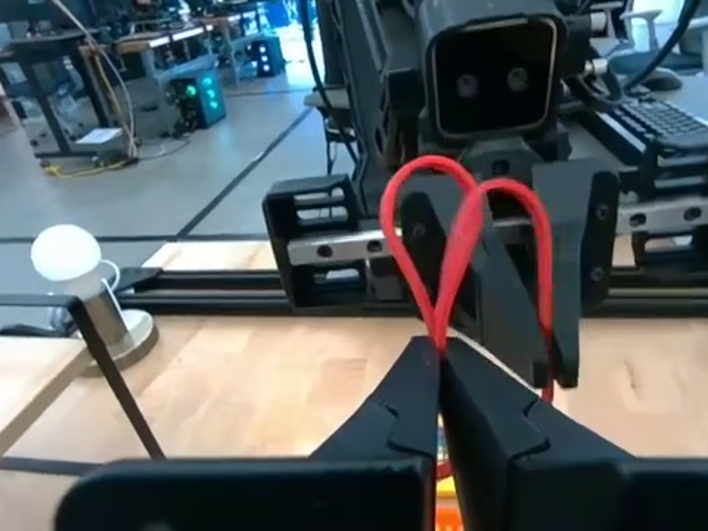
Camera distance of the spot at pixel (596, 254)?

166 mm

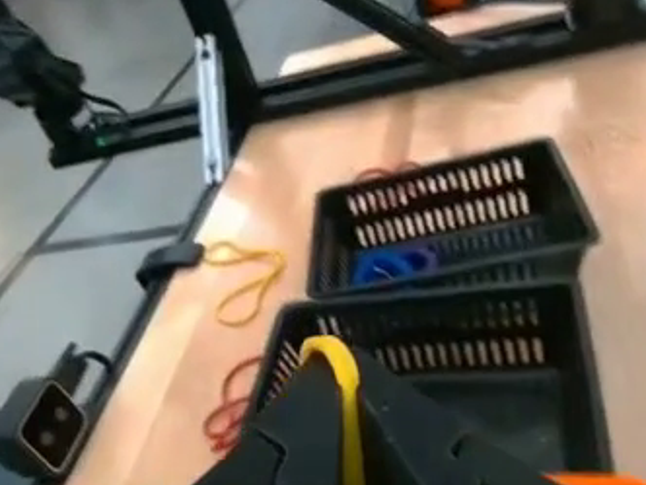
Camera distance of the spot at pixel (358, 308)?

341 mm

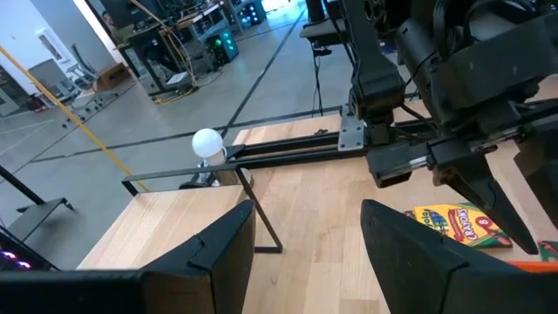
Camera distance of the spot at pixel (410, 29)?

247 mm

